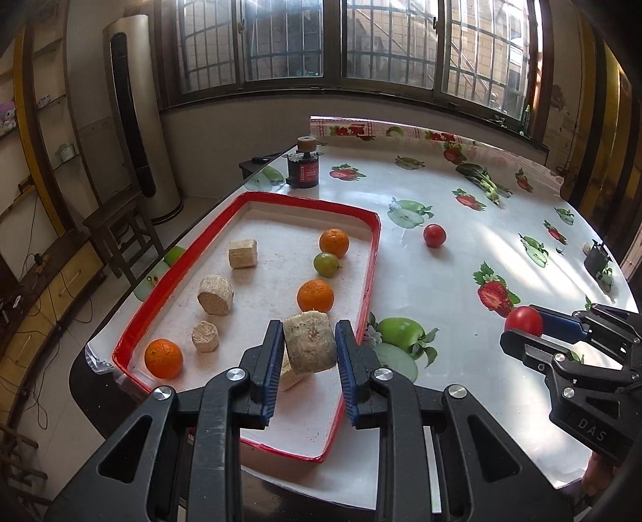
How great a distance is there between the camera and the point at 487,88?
3.081ft

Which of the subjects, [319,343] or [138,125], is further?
[138,125]

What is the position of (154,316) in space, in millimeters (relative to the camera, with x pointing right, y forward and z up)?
(-163, 220, -55)

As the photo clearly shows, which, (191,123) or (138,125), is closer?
(138,125)

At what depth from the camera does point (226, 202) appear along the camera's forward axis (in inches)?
14.24

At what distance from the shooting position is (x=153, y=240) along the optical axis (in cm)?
138.7

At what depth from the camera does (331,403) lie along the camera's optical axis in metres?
0.18

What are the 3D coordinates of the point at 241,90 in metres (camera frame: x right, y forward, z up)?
(-0.468, 1.377, 1.207)

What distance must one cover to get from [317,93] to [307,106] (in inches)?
4.19

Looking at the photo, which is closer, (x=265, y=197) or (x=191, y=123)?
(x=265, y=197)

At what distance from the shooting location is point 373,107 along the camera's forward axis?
3.844ft

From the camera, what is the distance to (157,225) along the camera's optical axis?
172.5cm

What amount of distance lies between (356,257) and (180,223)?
180.0 cm

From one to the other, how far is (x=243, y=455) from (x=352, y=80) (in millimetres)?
1646

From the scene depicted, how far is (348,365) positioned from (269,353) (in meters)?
0.03

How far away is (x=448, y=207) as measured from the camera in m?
0.40

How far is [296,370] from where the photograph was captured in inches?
4.32

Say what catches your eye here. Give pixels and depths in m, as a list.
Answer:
- red-and-black jar (304, 166): 0.415 m
- green fruit (326, 264): 0.265 m
- pale beige cut chunk (310, 345): 0.108 m
- wooden stool (112, 209): 1.070 m
- red-rimmed tray (371, 256): 0.283 m
